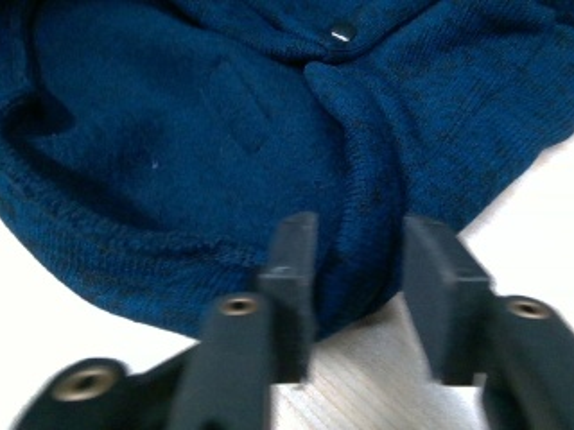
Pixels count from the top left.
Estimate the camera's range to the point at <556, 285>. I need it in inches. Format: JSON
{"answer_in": 4.5}
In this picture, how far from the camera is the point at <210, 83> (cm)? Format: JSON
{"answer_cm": 15.4}
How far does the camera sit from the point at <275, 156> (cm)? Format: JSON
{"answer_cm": 12.6}
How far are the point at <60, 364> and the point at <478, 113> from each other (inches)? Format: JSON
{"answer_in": 6.2}
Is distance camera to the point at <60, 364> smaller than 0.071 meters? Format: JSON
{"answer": false}
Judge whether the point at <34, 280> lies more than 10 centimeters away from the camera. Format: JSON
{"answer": true}
